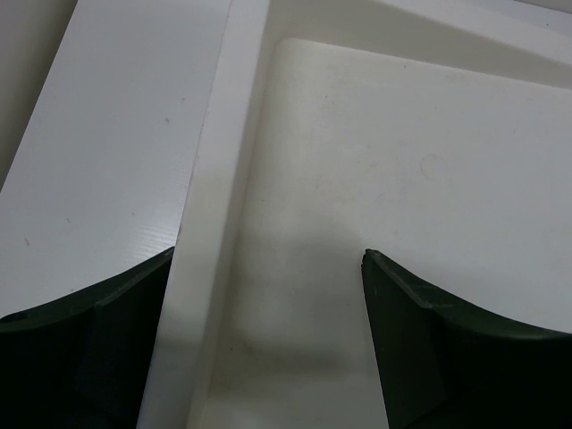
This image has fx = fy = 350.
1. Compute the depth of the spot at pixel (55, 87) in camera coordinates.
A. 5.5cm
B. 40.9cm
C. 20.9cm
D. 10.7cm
B. 40.9cm
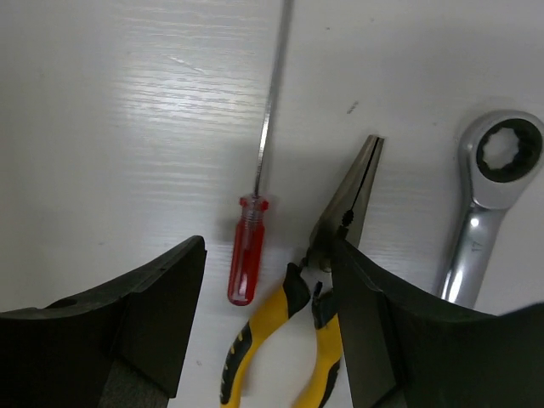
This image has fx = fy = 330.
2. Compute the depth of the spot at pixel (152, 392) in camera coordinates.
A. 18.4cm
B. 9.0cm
B. 9.0cm
